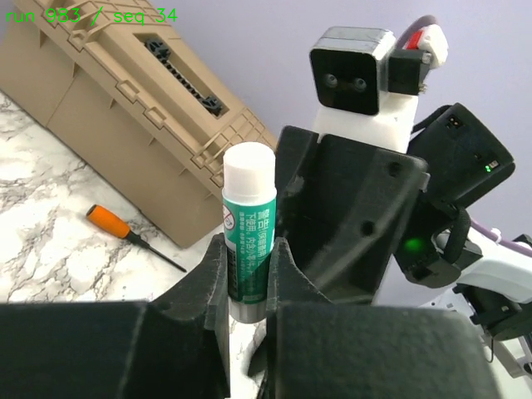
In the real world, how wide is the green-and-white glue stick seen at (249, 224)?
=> About 1.9 centimeters.
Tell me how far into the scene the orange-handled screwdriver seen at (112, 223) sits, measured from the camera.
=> About 49.4 centimeters.
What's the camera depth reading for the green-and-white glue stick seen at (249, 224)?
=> About 11.5 centimeters.
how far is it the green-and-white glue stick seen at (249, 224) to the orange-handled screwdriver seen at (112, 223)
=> About 44.5 centimeters.
